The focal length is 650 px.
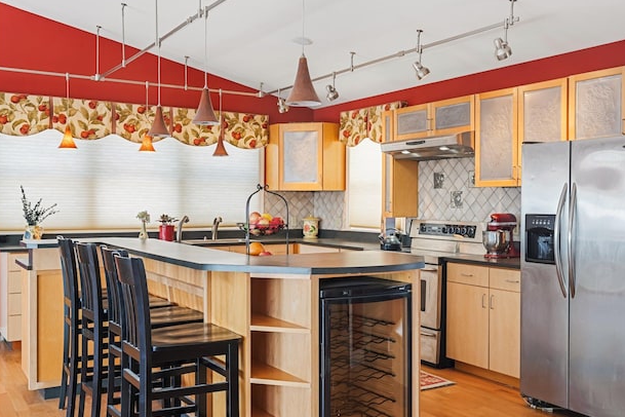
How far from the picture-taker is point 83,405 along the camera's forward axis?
12.8 ft

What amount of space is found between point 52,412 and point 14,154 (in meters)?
3.12

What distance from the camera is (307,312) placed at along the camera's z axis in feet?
10.1

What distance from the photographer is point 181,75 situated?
7251mm

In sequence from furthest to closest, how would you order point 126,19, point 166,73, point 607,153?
point 166,73, point 126,19, point 607,153

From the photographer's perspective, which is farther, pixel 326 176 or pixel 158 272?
pixel 326 176

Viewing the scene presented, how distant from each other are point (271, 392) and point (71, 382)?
4.65 feet

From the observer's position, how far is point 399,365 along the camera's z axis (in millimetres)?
3297

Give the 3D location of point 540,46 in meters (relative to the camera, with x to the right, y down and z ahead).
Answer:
(1.74, -1.24, 4.99)

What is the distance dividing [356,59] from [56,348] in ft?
11.6

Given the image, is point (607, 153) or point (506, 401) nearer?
point (607, 153)

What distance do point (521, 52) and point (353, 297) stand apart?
3.01 metres

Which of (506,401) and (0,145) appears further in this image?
(0,145)

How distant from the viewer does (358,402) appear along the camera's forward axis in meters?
3.22

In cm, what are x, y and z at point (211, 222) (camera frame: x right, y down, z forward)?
(-116, 16, 756)

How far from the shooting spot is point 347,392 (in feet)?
10.4

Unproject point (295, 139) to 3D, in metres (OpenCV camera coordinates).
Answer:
(-0.20, -0.80, 7.52)

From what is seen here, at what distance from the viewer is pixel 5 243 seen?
252 inches

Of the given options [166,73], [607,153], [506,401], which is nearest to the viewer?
[607,153]

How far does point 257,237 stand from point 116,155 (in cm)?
174

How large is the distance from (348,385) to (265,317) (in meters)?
0.54

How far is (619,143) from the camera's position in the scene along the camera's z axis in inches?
150

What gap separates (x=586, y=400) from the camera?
401 centimetres
